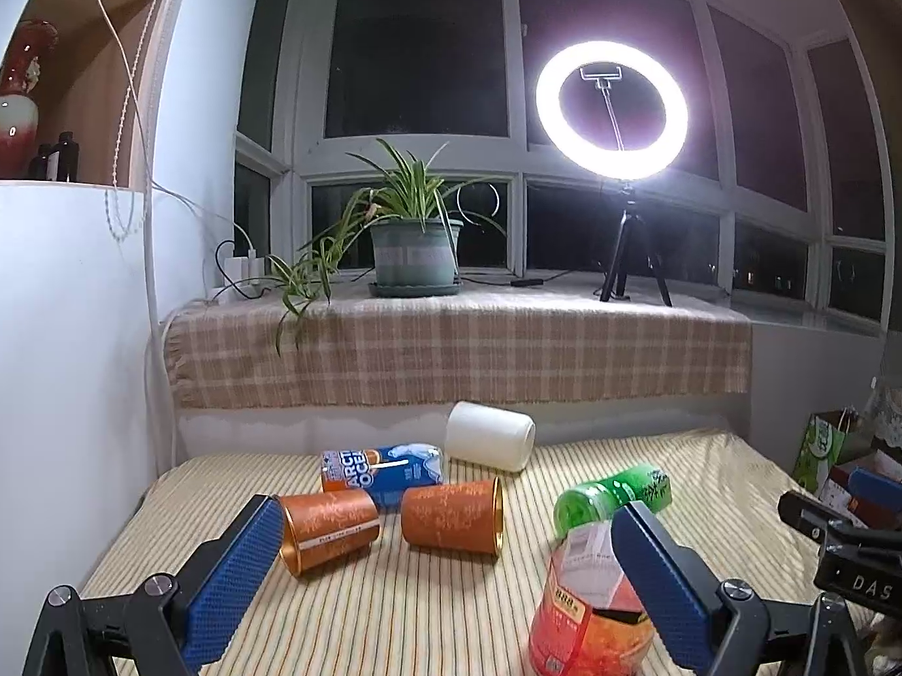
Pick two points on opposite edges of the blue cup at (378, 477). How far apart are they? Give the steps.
Actual span ≈ 10.1 cm
Endpoints: (340, 481), (442, 472)
Span in the image = √((442 - 340)² + (481 - 472)²) = 102 px
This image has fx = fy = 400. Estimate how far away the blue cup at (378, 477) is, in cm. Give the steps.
Depth = focal length · actual span / span in the image = 400 · 10.1 / 102 = 39.6 cm
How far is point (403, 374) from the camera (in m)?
0.52
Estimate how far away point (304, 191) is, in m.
1.08
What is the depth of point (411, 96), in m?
1.02
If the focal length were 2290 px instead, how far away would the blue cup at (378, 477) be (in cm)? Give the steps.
Depth = focal length · actual span / span in the image = 2290 · 10.1 / 102 = 226.8 cm
